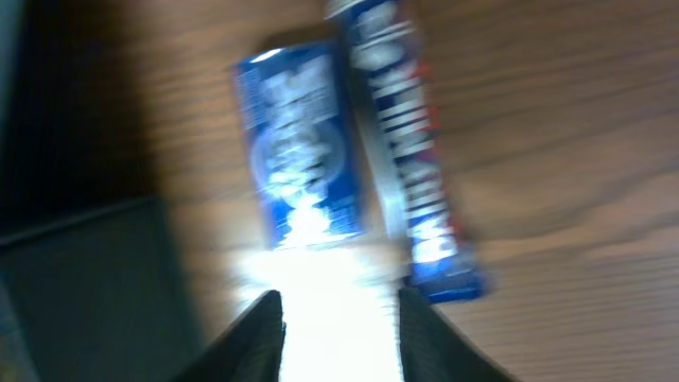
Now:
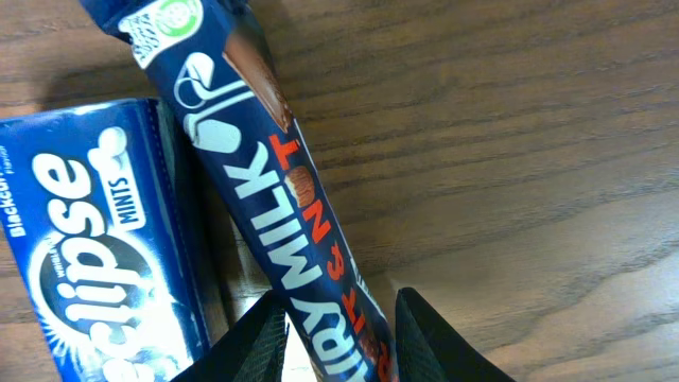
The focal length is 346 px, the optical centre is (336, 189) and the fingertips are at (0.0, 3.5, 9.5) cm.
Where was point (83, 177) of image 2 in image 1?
[300, 87]
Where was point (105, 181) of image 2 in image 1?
[312, 90]
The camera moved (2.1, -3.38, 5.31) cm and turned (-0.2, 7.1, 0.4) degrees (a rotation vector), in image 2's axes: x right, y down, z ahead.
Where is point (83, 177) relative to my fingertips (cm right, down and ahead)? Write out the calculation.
Match in image 1: (300, 87)
Lens distortion: small
Corrected for the turn = (300, 87) rotated by (0.2, -7.1, -0.4) degrees = (255, 84)
Shift in x = 255 - 83 = 172 px
Pixels from centre = 255 - 336 = -81 px
Depth = (focal length * move right - pixels from centre * move ahead) / shift = (346 * 2.1 - (-81) * 5.31) / 172 = (726.6 - (-430.11)) / 172 = 1156.71 / 172 = 6.7 cm
Right of the camera = (x - centre x) * depth / focal length = (83 - 336) * 6.7 / 346 = -4.9 cm
Down from the camera = (y - centre y) * depth / focal length = (177 - 189) * 6.7 / 346 = -0.2 cm
Offset = (right, down, depth) - fingertips = (-4.9, -0.2, 6.7) - (0.0, 3.5, 9.5) = (-4.9, -3.7, -2.8) cm
Between the fingers? no
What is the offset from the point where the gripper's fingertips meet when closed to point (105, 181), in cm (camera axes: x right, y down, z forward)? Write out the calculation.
Match in image 1: (312, 90)
Lens distortion: small
Corrected for the turn = (312, 90) rotated by (0.2, -7.1, -0.4) degrees = (268, 87)
Shift in x = 268 - 105 = 163 px
Pixels from centre = 268 - 336 = -68 px
Depth = (focal length * move right - pixels from centre * move ahead) / shift = (346 * 2.1 - (-68) * 5.31) / 163 = (726.6 - (-361.08)) / 163 = 1087.68 / 163 = 6.7 cm
Right of the camera = (x - centre x) * depth / focal length = (105 - 336) * 6.7 / 346 = -4.5 cm
Down from the camera = (y - centre y) * depth / focal length = (181 - 189) * 6.7 / 346 = -0.2 cm
Offset = (right, down, depth) - fingertips = (-4.5, -0.2, 6.7) - (0.0, 3.5, 9.5) = (-4.5, -3.7, -2.8) cm
Between the fingers? no
